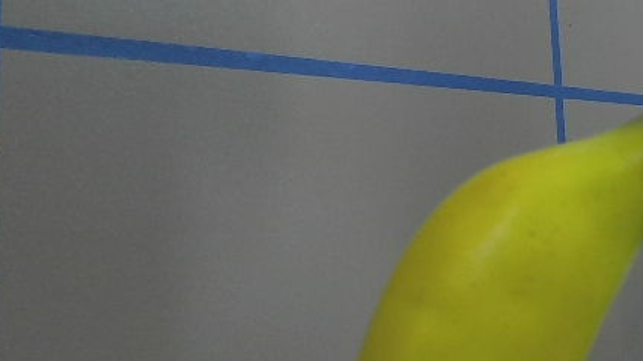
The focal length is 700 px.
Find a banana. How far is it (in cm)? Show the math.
Location: (505, 285)
Edge pixels: (441, 203), (601, 318)
Apparent size = sqrt((601 - 441)**2 + (318 - 203)**2) = 197 px
Physical size ~ 3.5 cm
Depth = focal length * physical size / apparent size = 700 * 3.5 / 197 = 12.4 cm
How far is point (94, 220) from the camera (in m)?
0.319
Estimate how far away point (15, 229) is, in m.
0.298
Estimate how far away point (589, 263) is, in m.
0.120
